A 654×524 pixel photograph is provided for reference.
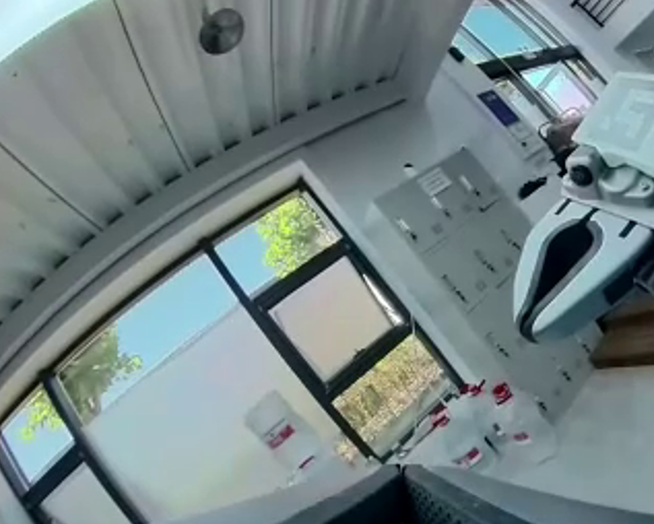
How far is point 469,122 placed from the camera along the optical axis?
3.109 m

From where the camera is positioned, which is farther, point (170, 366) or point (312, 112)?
point (312, 112)

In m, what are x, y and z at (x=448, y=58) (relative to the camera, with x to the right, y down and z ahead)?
(1.385, -2.611, 3.454)

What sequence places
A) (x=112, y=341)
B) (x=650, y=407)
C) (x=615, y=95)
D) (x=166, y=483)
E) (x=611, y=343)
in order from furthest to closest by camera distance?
(x=112, y=341), (x=166, y=483), (x=611, y=343), (x=650, y=407), (x=615, y=95)

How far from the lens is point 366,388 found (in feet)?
8.376

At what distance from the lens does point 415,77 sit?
292.1 centimetres

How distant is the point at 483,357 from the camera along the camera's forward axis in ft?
6.475

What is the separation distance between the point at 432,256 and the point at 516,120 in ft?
8.331

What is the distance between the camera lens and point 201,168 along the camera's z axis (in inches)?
101.54

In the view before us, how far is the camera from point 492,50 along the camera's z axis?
4.124 meters

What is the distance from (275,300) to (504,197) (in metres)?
2.096

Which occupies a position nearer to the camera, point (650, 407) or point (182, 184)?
point (650, 407)

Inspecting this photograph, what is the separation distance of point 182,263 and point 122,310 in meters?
0.691

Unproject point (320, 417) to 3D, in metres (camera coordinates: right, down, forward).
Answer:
(-0.091, 1.304, 2.448)

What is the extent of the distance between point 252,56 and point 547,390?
3177 mm

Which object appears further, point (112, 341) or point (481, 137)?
point (481, 137)

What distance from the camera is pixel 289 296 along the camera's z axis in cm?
276.6

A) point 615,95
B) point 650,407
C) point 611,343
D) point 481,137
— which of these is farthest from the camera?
point 481,137

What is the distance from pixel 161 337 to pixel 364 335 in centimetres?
178.1

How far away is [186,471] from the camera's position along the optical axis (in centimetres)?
225.8

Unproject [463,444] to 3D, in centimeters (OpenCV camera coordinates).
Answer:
(93.4, 130.0, 182.4)

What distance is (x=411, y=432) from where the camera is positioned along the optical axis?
7.636 ft

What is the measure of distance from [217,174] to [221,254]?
710 mm
